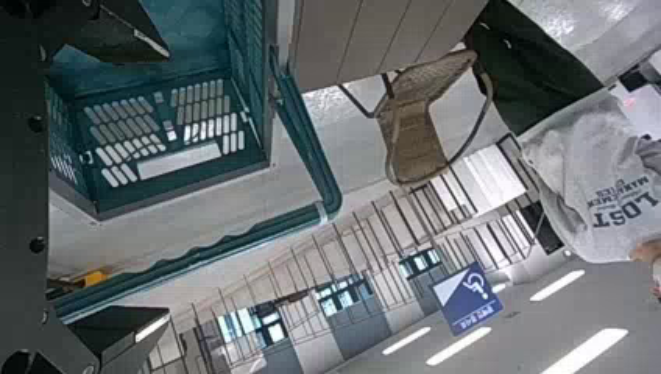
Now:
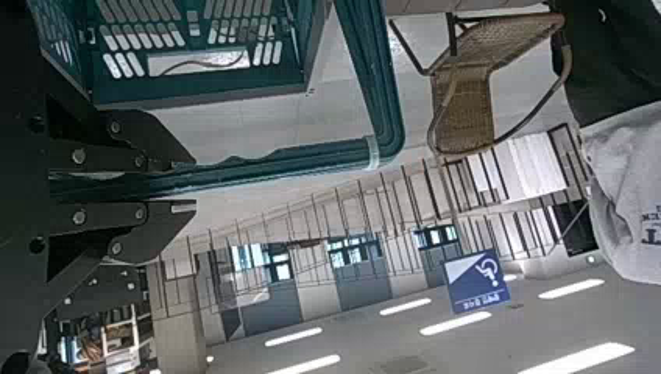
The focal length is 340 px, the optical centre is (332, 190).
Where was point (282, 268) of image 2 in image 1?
[275, 329]
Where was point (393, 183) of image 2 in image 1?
[367, 219]
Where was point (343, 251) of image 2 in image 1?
[333, 297]
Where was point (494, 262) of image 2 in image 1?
[479, 275]
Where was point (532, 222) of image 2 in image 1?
[505, 228]
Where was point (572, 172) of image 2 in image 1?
[527, 175]
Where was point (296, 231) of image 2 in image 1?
[282, 286]
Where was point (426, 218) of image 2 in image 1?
[406, 247]
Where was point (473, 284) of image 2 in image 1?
[464, 301]
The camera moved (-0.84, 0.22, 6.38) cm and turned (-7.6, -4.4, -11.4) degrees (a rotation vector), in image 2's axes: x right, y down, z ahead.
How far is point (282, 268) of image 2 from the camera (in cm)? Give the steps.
Match in image 1: (275, 329)
Lens distortion: small
Without the rotation = (275, 329) rotated by (7.6, 4.4, 11.4) degrees = (283, 267)
Shift in x = 283 - 282 = 1 px, too small to triangulate
Depth ~ 673.5 cm
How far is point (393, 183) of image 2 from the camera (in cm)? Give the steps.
Match in image 1: (367, 219)
Lens distortion: small
Without the rotation = (367, 219) rotated by (7.6, 4.4, 11.4) degrees = (391, 183)
Shift in x = 391 - 393 = -2 px, too small to triangulate
Depth ~ 444.7 cm
